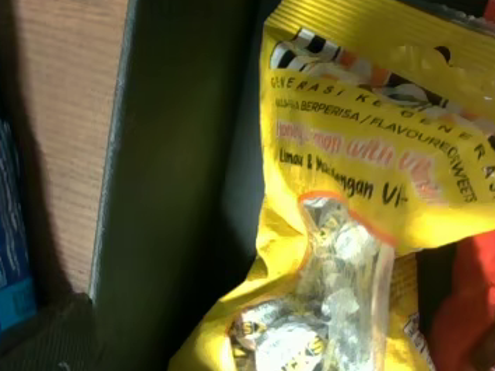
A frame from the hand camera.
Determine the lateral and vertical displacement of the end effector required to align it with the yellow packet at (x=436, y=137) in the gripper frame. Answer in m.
right: 0.030 m; up: 0.032 m
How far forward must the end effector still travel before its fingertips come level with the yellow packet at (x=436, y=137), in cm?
2.8 cm
